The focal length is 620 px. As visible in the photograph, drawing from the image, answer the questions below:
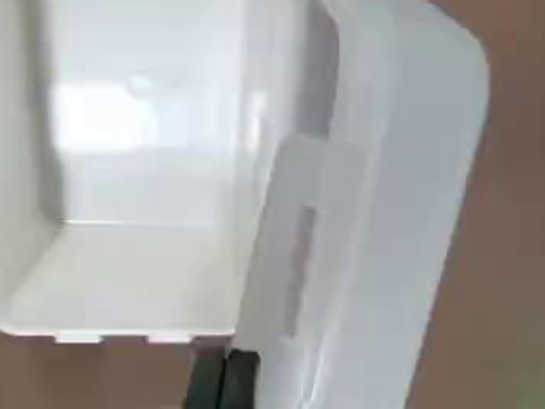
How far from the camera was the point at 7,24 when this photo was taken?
1.045 feet

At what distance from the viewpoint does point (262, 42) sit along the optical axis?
34.9cm

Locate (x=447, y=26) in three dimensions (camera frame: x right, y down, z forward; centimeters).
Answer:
(3.9, -4.0, 13.5)

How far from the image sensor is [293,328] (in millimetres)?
162

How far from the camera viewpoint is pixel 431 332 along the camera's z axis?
1.669 ft

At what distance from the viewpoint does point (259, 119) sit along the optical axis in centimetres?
36.2

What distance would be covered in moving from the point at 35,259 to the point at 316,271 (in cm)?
27.3

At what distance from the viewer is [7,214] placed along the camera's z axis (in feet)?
1.125

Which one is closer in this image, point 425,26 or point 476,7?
point 425,26

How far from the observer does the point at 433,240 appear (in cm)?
14.9

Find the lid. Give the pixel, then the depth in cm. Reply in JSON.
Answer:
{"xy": [376, 205], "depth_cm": 14.1}

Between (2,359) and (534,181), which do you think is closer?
(534,181)

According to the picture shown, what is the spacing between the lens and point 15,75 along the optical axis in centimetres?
33.7

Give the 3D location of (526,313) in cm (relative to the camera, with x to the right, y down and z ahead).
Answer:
(20.7, 8.8, 50.8)

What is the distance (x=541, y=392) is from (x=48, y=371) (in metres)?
0.422

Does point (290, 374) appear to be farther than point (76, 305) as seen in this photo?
No

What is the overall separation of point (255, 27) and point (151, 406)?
332 mm
